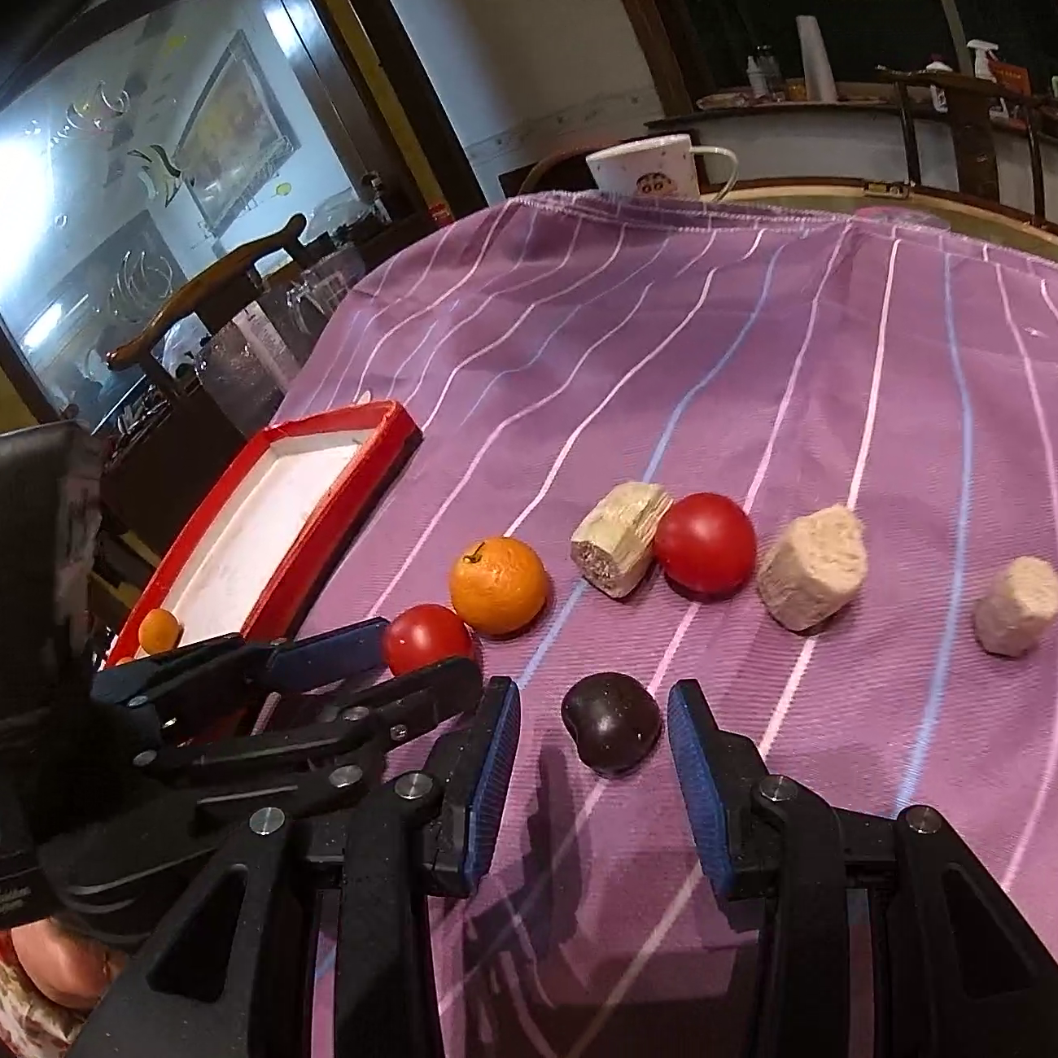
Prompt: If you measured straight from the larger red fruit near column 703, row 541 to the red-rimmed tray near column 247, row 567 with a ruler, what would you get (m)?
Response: about 0.293 metres

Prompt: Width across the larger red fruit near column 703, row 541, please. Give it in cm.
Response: about 3.3 centimetres

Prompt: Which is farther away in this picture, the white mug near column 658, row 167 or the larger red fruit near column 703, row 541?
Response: the white mug

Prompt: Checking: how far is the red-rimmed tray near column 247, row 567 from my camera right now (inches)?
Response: about 10.9 inches

